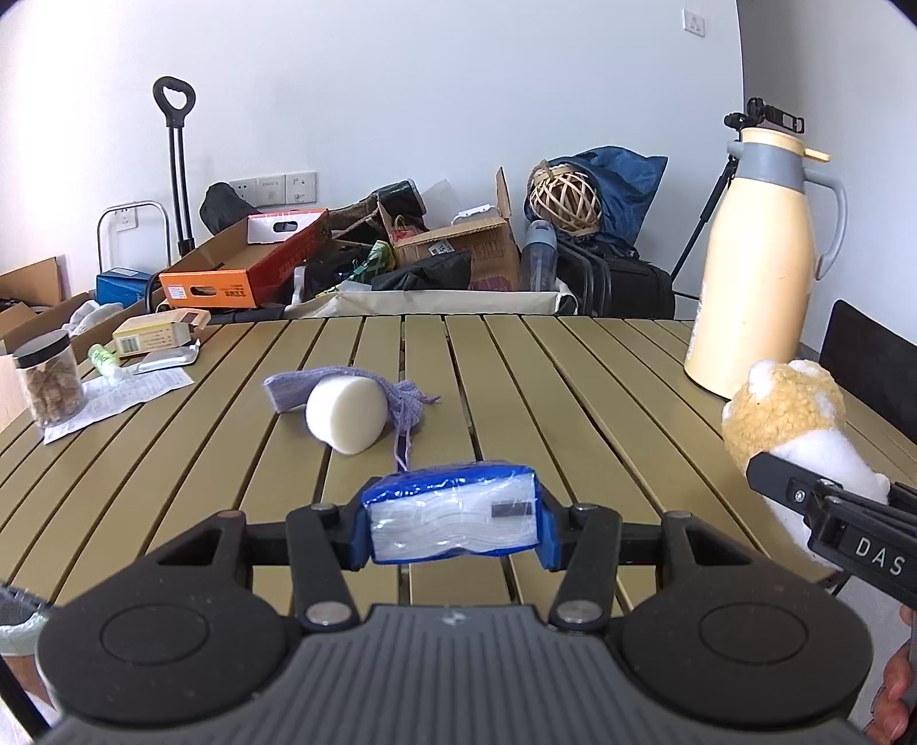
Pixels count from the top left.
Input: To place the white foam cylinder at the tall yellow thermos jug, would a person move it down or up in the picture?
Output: up
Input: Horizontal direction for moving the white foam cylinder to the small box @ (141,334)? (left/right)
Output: left
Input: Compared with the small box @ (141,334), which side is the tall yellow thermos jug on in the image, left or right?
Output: right
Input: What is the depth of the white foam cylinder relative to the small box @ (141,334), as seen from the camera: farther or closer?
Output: closer
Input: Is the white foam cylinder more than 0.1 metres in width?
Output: no
